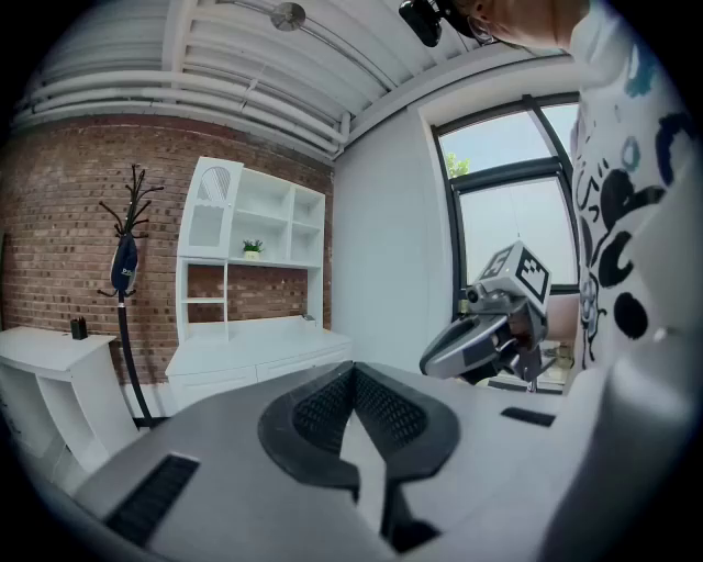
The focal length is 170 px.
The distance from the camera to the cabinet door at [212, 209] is 0.80 meters.
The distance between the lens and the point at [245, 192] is 1.12 meters.
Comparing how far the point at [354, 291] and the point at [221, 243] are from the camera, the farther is the point at [354, 291].
